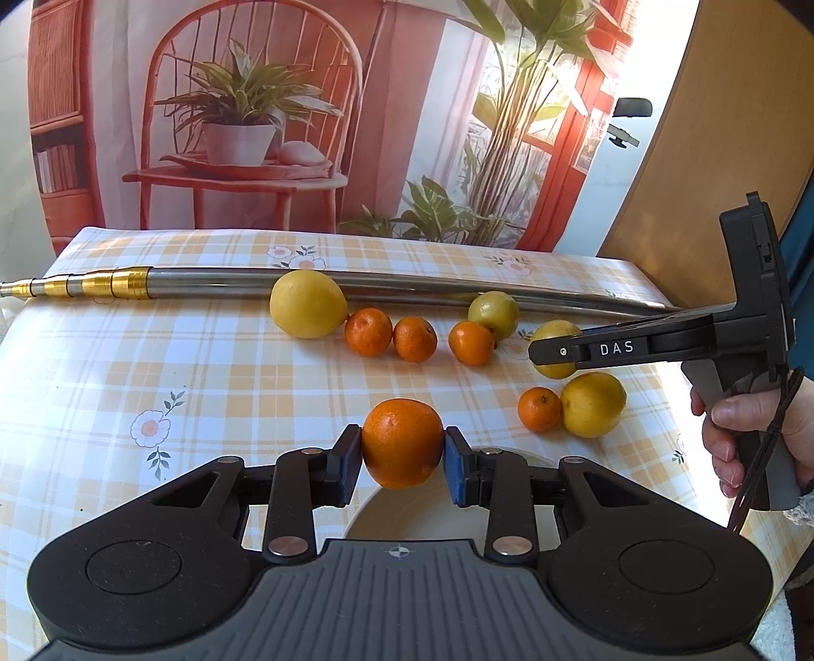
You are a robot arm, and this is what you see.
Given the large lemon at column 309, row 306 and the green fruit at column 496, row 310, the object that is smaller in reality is the green fruit.
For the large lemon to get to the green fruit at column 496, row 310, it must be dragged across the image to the right.
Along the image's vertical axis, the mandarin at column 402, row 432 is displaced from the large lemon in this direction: down.
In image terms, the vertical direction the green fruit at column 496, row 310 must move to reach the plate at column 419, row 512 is down.
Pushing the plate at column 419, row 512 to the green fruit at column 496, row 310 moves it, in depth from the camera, farther
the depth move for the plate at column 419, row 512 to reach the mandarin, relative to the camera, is closer
